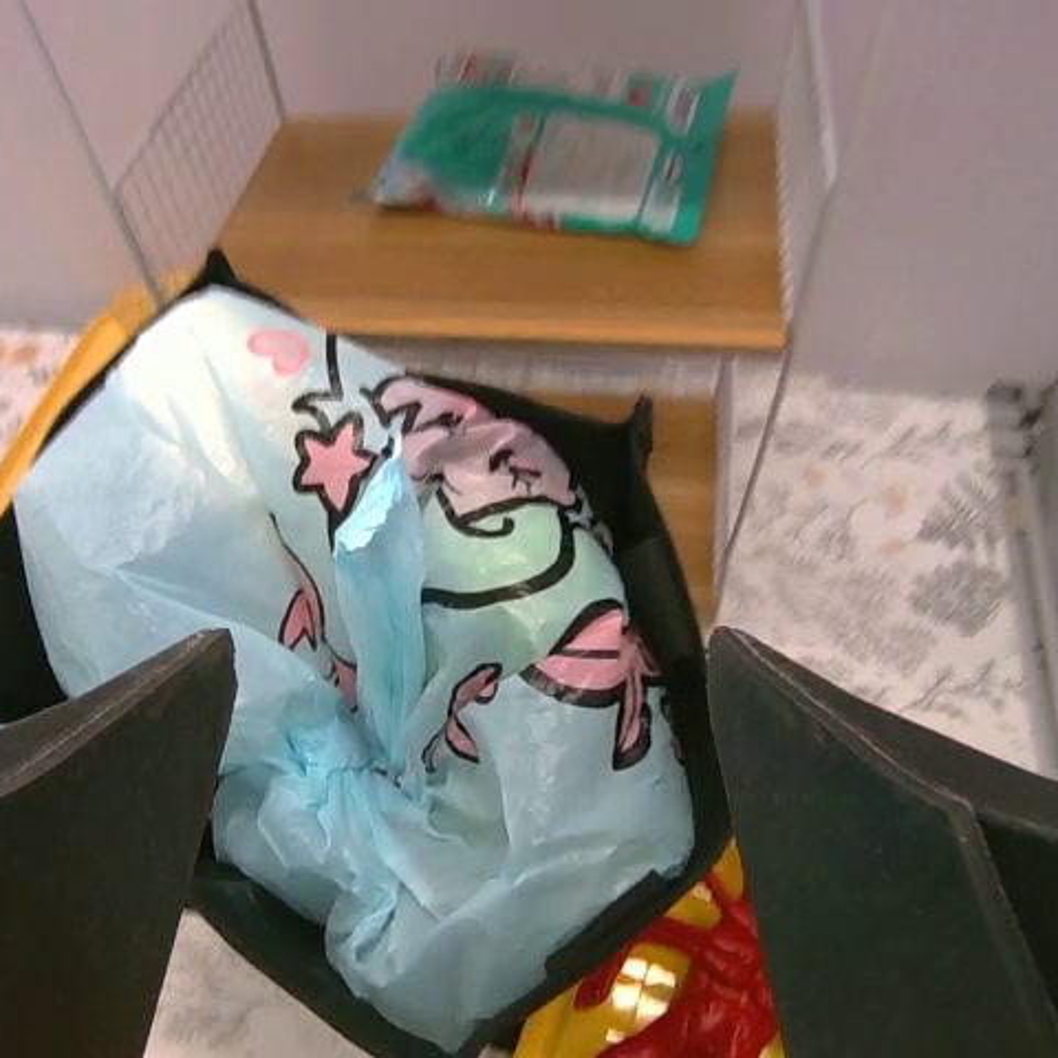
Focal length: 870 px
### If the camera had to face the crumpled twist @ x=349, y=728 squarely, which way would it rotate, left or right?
left

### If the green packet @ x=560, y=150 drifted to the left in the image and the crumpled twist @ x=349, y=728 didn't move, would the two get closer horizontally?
yes

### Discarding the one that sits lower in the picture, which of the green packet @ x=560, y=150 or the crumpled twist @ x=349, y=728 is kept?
the green packet

